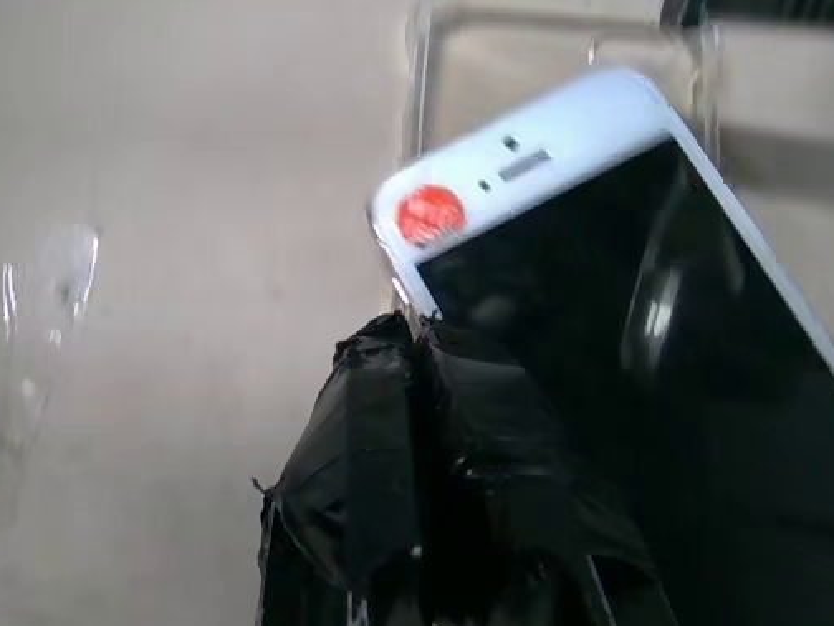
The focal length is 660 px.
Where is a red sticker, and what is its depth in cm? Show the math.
Pixel: (426, 212)
Edge pixels: (400, 226), (458, 199)
Span in pixels = √((458 − 400)² + (226 − 199)²) = 64 px
Physical span ≈ 1.1 cm
Distance = focal length × physical span ÷ span in pixels = 660 × 1.1 ÷ 64 = 11.3 cm
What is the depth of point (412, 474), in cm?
6.1
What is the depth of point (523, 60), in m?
0.127
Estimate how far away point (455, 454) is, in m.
0.064
